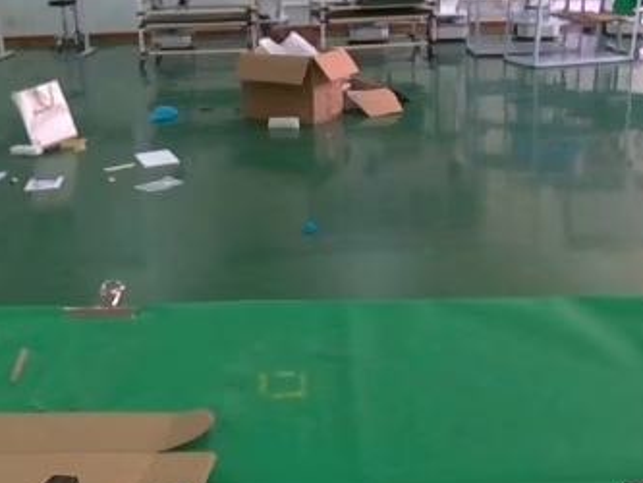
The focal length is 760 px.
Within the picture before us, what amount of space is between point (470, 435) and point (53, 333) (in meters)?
0.40

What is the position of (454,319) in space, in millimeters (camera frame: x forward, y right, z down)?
(734, 126, 73)

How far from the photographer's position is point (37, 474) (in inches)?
20.49

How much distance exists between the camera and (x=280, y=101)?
4.34 meters

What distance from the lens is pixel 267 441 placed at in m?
0.57

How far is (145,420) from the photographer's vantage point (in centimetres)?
59.4

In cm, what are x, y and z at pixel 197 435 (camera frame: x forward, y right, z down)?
(57.0, -9.2, 14.2)

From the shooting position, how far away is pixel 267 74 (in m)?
4.30

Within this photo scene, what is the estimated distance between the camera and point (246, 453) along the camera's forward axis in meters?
0.56

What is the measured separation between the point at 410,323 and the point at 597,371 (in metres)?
0.17

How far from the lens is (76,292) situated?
2441mm

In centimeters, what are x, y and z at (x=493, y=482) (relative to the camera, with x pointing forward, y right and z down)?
(52.4, 11.5, 16.0)

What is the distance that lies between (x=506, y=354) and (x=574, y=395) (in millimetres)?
74

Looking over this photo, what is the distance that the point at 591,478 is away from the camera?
525 millimetres

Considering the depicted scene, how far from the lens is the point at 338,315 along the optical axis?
2.457ft
